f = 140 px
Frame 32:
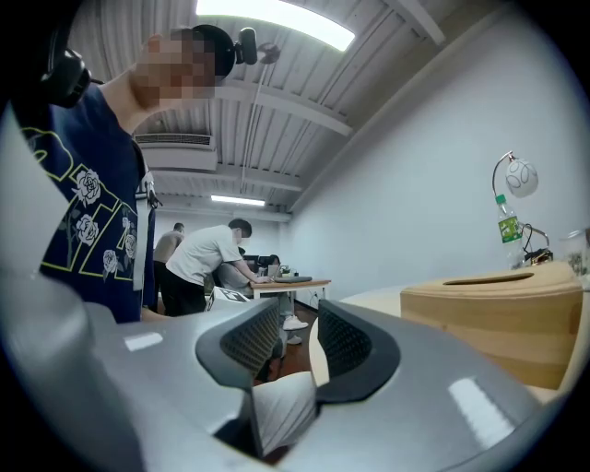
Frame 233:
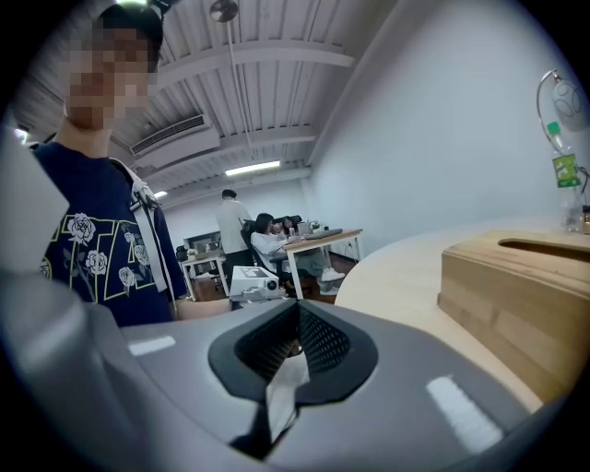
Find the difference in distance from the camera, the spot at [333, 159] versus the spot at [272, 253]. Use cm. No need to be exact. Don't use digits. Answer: Ninety-eight centimetres
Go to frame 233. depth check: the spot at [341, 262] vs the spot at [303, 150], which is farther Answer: The spot at [303, 150]
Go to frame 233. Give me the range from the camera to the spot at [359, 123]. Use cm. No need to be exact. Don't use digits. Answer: One hundred forty-eight centimetres
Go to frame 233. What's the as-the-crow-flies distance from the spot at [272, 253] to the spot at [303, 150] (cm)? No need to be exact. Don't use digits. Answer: Three hundred twenty-eight centimetres
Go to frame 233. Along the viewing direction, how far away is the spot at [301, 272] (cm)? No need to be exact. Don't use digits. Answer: One hundred fifty-three centimetres
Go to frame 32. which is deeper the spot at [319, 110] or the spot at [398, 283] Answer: The spot at [319, 110]
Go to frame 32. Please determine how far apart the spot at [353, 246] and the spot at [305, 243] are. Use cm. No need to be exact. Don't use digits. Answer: One hundred forty-one centimetres
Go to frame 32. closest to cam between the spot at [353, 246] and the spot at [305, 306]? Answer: The spot at [353, 246]
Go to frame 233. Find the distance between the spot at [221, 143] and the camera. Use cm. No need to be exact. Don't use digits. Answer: Two hundred twenty-nine centimetres
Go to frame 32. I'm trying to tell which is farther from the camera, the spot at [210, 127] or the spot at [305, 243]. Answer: The spot at [305, 243]
